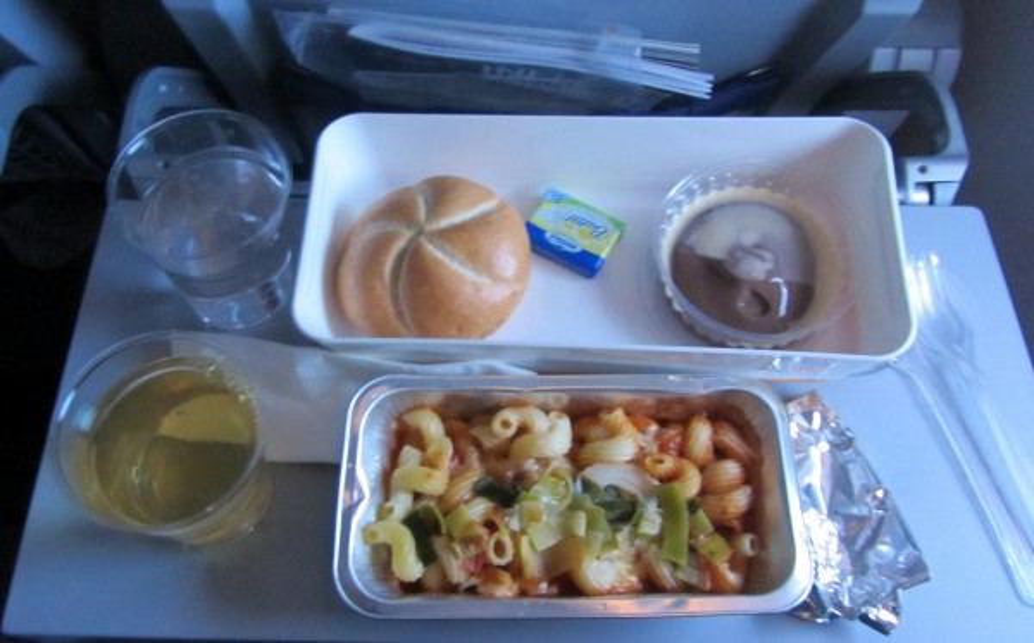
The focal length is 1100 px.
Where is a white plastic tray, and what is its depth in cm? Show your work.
Pixel: (629, 269)
Endpoints: (309, 212), (903, 254)
Size in the image = sqrt((903 - 309)**2 + (254 - 212)**2) = 595 px
Physical size ~ 23.1 cm
Depth = focal length * physical size / size in the image = 1100 * 23.1 / 595 = 42.7 cm
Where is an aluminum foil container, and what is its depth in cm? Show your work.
Pixel: (562, 393)
Endpoints: (342, 486), (797, 497)
Size in the image = sqrt((797 - 342)**2 + (497 - 486)**2) = 455 px
Physical size ~ 14.9 cm
Depth = focal length * physical size / size in the image = 1100 * 14.9 / 455 = 36.0 cm
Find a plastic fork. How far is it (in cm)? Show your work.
Pixel: (971, 419)
Endpoints: (912, 261), (1033, 605)
Size in the image = sqrt((1033 - 912)**2 + (605 - 261)**2) = 365 px
Physical size ~ 13.2 cm
Depth = focal length * physical size / size in the image = 1100 * 13.2 / 365 = 39.8 cm
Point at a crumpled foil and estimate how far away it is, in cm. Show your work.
Pixel: (848, 524)
Endpoints: (809, 393), (883, 633)
Size in the image = sqrt((883 - 809)**2 + (633 - 393)**2) = 251 px
Physical size ~ 8.4 cm
Depth = focal length * physical size / size in the image = 1100 * 8.4 / 251 = 36.8 cm
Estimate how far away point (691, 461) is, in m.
0.375
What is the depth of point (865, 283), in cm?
40.9
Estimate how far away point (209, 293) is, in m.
0.404
